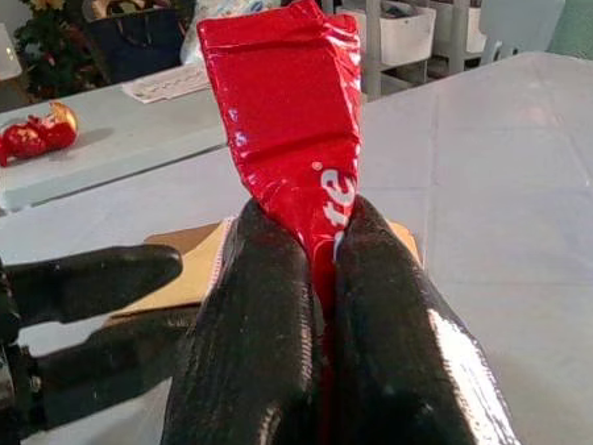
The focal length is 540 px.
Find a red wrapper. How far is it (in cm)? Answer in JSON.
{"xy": [289, 125], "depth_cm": 8.8}
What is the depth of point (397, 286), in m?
0.064
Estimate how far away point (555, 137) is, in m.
0.444
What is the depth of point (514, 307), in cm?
26.9
